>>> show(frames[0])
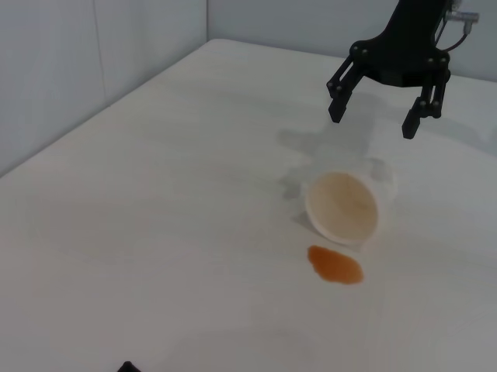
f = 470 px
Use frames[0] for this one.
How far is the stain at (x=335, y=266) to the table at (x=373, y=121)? 32.3 cm.
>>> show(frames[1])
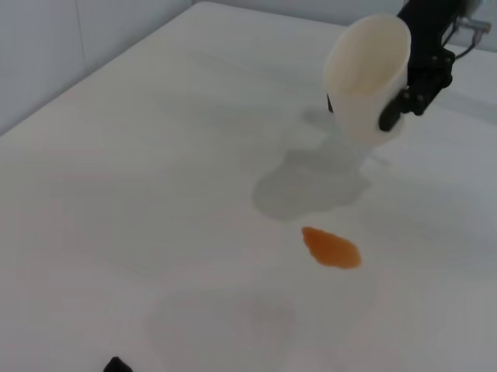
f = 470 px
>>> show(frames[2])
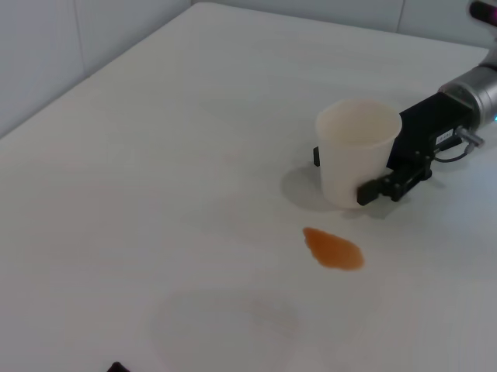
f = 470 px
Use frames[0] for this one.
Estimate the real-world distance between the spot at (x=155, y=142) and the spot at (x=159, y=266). 21.8 cm.
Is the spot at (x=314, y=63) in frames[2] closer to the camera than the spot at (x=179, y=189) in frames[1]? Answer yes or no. No.
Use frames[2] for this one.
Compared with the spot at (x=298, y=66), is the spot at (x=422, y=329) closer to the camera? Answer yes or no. Yes.
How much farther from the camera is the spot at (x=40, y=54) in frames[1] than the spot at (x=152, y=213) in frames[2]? 10.9 cm.
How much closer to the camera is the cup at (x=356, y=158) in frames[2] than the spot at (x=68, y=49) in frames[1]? 18.1 cm.
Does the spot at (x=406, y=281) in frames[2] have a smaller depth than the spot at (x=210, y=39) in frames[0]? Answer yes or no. Yes.
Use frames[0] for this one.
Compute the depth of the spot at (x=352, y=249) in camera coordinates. 43.8 cm.
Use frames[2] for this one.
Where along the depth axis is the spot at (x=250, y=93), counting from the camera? 61.2 cm.
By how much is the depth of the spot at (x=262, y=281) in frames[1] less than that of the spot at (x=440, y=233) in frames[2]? 6.2 cm.
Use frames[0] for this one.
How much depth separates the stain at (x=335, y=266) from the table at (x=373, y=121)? 25.9 cm.
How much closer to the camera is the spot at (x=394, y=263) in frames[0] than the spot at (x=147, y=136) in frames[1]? 8.3 cm.
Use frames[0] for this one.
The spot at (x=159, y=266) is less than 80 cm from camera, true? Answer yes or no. Yes.
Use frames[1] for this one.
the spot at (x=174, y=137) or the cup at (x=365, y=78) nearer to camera The cup at (x=365, y=78).
